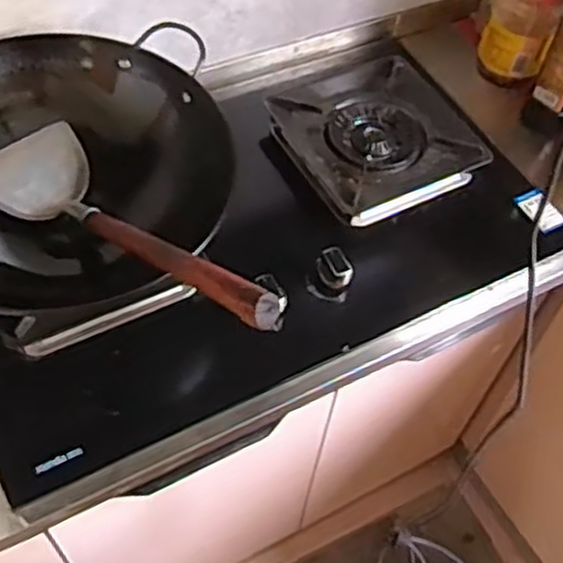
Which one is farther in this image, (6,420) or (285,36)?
(285,36)

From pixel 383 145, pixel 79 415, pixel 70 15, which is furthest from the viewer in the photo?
pixel 383 145

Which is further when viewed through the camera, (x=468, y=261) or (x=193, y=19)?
(x=468, y=261)

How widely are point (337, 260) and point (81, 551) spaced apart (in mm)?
771

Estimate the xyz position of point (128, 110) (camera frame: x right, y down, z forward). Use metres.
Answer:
(-0.157, -0.175, 0.784)

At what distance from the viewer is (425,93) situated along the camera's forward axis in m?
0.999

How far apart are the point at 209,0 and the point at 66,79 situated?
0.250 metres

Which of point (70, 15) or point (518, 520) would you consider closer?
point (70, 15)

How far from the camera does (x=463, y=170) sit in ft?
3.125

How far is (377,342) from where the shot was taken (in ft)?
2.861

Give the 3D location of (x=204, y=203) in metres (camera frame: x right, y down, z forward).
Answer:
(-0.078, -0.079, 0.765)

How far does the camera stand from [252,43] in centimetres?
101.0

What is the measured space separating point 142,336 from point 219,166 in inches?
11.52

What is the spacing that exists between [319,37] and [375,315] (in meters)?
0.551

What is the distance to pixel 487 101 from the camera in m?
1.105

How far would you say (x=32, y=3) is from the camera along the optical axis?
2.745ft

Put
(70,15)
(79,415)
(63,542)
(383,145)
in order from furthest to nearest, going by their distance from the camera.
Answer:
(63,542)
(383,145)
(70,15)
(79,415)

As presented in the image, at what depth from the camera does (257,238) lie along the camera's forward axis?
1.397 metres

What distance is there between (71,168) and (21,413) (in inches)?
11.10

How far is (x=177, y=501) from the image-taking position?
1.348 metres

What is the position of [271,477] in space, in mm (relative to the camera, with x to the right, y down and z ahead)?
(-19, 359, 1373)

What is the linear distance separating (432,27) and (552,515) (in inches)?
32.19

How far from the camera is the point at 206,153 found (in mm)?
774
